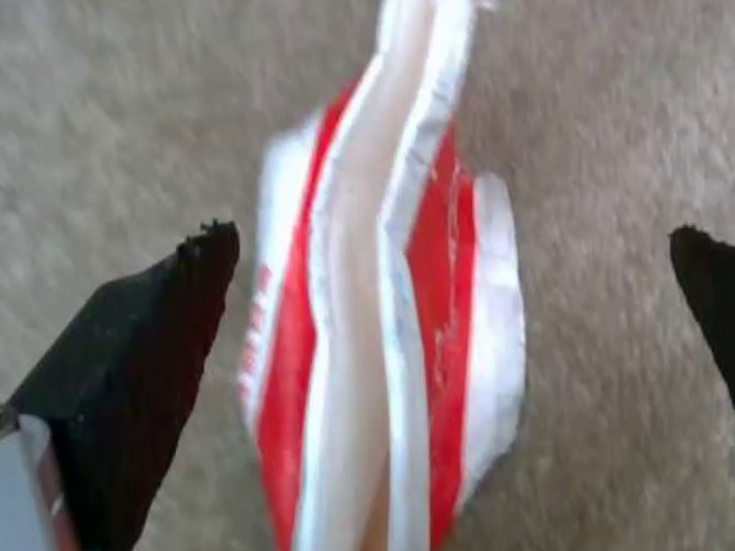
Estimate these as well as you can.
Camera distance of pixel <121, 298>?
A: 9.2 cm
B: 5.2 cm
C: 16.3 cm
A
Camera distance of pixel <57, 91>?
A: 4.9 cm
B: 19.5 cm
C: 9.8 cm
B
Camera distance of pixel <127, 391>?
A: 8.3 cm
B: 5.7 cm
A
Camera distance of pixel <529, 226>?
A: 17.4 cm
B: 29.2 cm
A
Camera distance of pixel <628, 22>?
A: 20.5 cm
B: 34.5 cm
A
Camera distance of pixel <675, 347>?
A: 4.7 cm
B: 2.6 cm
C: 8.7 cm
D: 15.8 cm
D
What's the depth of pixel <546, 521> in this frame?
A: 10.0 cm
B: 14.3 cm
B
